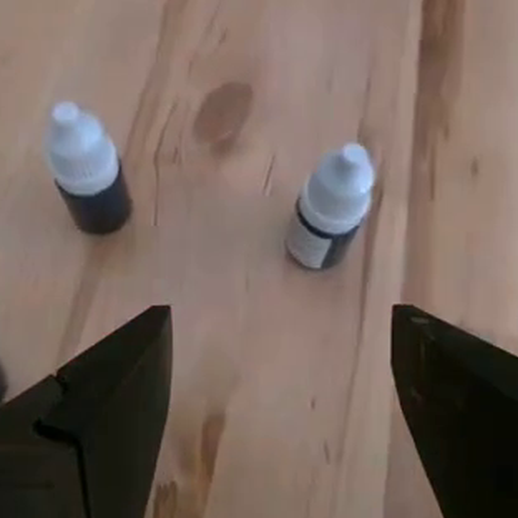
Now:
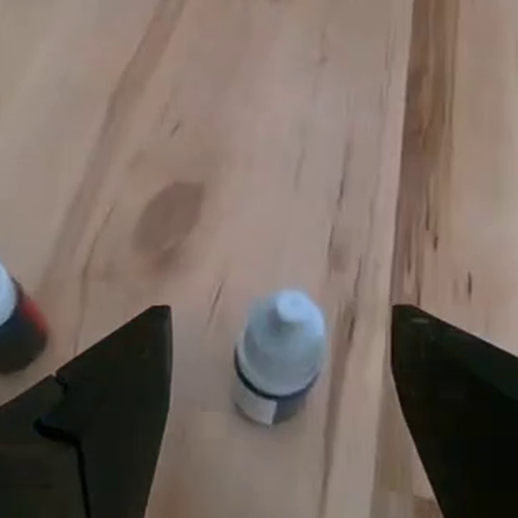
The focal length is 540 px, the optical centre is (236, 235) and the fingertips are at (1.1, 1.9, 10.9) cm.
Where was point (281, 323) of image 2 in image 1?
[345, 164]
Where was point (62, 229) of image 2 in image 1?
[131, 122]
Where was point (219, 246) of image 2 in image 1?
[268, 135]
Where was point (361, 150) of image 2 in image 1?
[383, 57]
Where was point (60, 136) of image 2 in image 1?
[121, 43]
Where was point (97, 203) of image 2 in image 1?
[161, 99]
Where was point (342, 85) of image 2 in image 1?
[365, 1]
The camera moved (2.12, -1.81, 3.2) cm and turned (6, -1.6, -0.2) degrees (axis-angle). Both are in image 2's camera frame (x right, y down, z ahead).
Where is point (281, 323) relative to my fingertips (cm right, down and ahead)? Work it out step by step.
Match in image 1: (345, 164)
Lens distortion: small
With the camera's turn undone = (345, 164) rotated by (-6, 1.6, 0.2) degrees = (360, 221)
Disparity in y = 221 − 323 = -102 px
Pixels from centre = 221 − 235 = -14 px
Depth = (focal length × move down − pixels from centre × move ahead) ÷ disparity = (540 × (-1.81) − (-14) × 3.2) ÷ (-102) = (-977.4 − (-44.8)) ÷ (-102) = -932.6 ÷ (-102) = 9.1 cm
Right of the camera = (x − centre x) × depth ÷ focal length = (281 − 236) × 9.1 ÷ 540 = 0.8 cm
Down from the camera = (y − centre y) × depth ÷ focal length = (323 − 235) × 9.1 ÷ 540 = 1.5 cm
From the fingertips = (right, down, depth) − fingertips = (0.8, 1.5, 9.1) − (1.1, 1.9, 10.9) = (-0.3, -0.4, -1.8) cm
Between the fingers? yes
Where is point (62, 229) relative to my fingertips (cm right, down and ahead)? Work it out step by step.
Match in image 1: (131, 122)
Lens distortion: small
With the camera's turn undone = (131, 122) rotated by (-6, 1.6, 0.2) degrees = (148, 180)
Disparity in x = 148 − 62 = 86 px
Pixels from centre = 148 − 236 = -88 px
Depth = (focal length × move right − pixels from centre × move ahead) ÷ disparity = (540 × 2.12 − (-88) × 3.2) ÷ 86 = (1144.8 − (-281.6)) ÷ 86 = 1426.4 ÷ 86 = 16.6 cm
Right of the camera = (x − centre x) × depth ÷ focal length = (62 − 236) × 16.6 ÷ 540 = -5.3 cm
Down from the camera = (y − centre y) × depth ÷ focal length = (229 − 235) × 16.6 ÷ 540 = -0.2 cm
From the fingertips = (right, down, depth) − fingertips = (-5.3, -0.2, 16.6) − (1.1, 1.9, 10.9) = (-6.4, -2.1, 5.7) cm
Between the fingers? no
